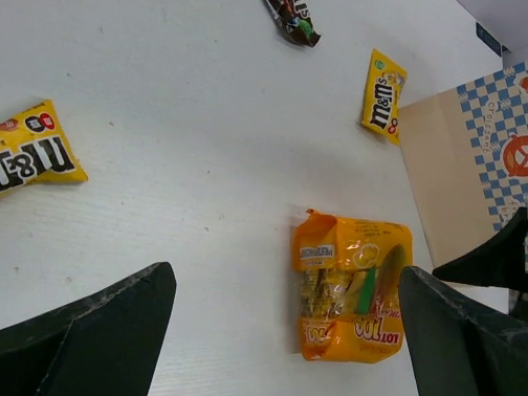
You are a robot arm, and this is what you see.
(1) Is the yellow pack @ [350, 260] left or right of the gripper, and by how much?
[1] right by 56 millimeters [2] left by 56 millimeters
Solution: [1] right by 56 millimeters
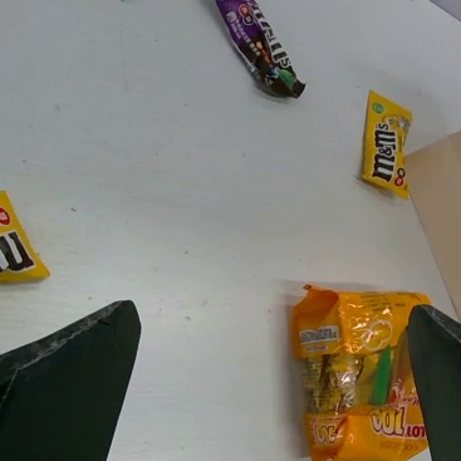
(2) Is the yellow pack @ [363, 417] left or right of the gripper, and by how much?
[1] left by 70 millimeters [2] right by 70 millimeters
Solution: [2] right by 70 millimeters
